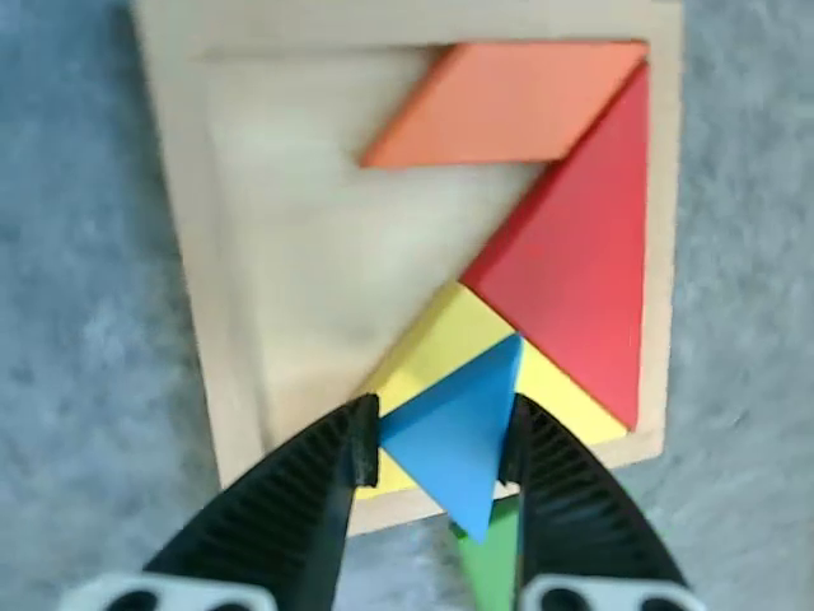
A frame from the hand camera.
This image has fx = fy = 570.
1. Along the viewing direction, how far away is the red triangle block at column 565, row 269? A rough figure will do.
about 142 mm
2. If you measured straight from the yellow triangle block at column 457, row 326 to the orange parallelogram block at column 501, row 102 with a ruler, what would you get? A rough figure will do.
about 52 mm
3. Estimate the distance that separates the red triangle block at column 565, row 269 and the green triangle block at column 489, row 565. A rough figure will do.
about 83 mm
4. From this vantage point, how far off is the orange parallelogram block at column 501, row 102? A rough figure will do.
about 128 mm
